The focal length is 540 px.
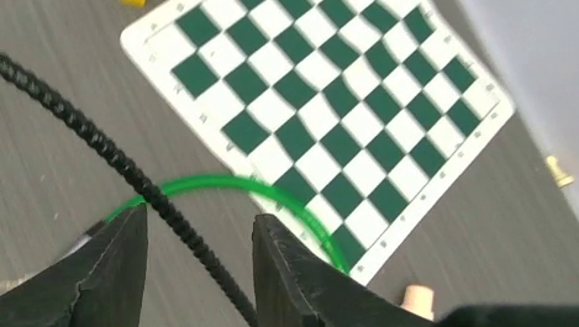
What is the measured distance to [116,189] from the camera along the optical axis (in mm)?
452

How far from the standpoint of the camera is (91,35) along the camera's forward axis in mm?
477

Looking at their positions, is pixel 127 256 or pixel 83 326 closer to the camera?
pixel 83 326

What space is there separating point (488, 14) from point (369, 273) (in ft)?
1.185

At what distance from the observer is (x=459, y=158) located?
619 millimetres

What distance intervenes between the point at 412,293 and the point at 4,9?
0.462m

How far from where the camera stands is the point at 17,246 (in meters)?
0.406

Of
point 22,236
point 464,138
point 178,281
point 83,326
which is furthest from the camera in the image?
point 464,138

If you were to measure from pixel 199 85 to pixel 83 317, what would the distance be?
450mm

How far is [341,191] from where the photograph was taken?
1.787ft

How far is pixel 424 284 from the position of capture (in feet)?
1.832

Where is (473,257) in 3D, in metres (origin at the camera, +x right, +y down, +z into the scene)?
(0.188, 0.098, 0.592)

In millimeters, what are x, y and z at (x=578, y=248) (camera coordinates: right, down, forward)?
(321, 96, 658)

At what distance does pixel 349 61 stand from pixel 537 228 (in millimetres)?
281

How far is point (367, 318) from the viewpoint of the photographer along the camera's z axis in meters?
0.077

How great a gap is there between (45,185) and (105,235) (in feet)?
1.172

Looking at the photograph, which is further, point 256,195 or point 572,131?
point 572,131

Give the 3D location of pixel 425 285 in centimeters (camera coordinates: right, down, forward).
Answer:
(13.2, 12.1, 55.9)

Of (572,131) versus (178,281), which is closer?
(178,281)

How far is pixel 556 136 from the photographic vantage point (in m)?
0.678

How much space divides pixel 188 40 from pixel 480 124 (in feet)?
1.141

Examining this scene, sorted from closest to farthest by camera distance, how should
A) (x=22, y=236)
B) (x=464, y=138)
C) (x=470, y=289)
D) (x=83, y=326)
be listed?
1. (x=83, y=326)
2. (x=22, y=236)
3. (x=470, y=289)
4. (x=464, y=138)

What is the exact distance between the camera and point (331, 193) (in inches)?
21.26
